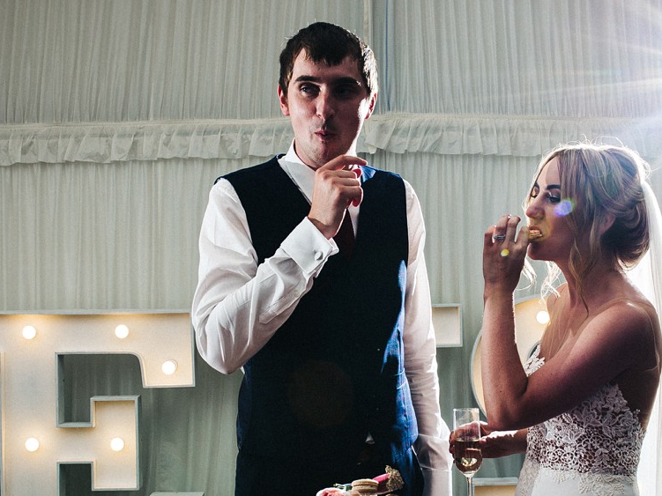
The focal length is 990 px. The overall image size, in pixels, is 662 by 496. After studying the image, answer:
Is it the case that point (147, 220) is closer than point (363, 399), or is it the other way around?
point (363, 399)

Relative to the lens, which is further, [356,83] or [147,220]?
[147,220]

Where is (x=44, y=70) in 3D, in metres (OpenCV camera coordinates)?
(-1.52, -0.94, 5.54)

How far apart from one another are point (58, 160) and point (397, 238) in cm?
360

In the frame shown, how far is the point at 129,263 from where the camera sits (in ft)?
17.5

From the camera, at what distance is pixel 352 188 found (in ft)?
6.06

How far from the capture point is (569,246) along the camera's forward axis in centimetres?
204

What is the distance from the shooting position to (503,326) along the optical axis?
1.92 metres

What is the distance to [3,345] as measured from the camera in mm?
4917

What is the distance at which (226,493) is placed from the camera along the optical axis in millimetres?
5176

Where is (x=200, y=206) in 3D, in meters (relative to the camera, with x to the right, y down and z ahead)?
(-0.67, -0.21, 5.30)

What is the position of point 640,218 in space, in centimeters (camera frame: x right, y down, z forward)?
(65, -6, 204)

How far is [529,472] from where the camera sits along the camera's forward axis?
2021 mm

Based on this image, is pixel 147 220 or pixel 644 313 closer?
pixel 644 313

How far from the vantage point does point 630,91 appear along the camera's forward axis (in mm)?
5239

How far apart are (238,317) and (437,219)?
3.38 m

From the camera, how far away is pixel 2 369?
4.87 m

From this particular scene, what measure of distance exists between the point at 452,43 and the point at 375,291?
3.53 meters

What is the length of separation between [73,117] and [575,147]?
13.0 feet

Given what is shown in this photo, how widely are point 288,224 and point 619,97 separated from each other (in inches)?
143

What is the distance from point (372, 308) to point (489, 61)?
140 inches
